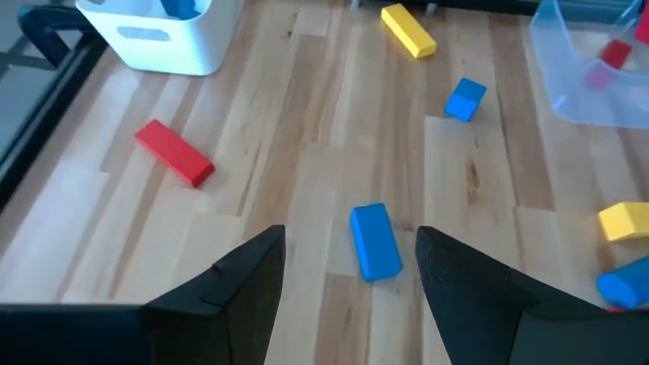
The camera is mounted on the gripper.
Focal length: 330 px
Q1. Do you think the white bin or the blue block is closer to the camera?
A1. The blue block.

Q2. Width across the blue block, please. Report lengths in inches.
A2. Around 1.4 inches.

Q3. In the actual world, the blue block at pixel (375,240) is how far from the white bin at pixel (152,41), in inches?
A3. Around 12.6 inches.

